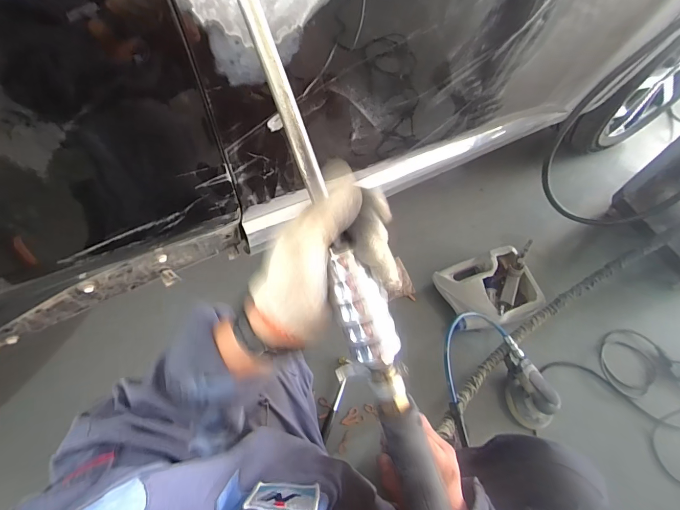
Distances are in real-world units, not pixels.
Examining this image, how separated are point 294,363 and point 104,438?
0.31 m

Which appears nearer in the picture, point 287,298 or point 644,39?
point 287,298

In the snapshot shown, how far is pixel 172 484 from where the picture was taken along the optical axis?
0.26m

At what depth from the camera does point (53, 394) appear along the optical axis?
43.93 inches

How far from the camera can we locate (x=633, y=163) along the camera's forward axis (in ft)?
5.95

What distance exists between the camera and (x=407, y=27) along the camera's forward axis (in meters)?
0.50

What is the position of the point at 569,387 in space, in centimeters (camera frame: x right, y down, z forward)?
(75.0, 43.4, 117.5)

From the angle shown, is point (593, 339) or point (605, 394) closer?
point (605, 394)

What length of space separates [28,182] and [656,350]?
5.156 feet

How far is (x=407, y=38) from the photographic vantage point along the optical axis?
1.688 ft

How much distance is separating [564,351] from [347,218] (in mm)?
1400

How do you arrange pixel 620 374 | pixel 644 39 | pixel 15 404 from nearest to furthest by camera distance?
1. pixel 644 39
2. pixel 15 404
3. pixel 620 374

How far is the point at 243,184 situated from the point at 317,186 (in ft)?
1.04

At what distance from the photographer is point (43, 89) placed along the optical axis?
544mm

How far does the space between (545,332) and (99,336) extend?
158.6 centimetres

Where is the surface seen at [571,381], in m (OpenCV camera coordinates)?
(0.751, 0.411, 1.166)

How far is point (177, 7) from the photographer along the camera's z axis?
0.34 meters

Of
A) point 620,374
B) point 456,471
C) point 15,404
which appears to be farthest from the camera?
point 620,374

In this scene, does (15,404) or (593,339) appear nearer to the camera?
(15,404)

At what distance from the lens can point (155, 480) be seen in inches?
9.70

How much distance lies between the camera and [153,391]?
352 millimetres

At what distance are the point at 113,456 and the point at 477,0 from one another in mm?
708

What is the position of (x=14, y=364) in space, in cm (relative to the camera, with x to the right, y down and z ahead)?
(-92.7, 31.2, 102.3)
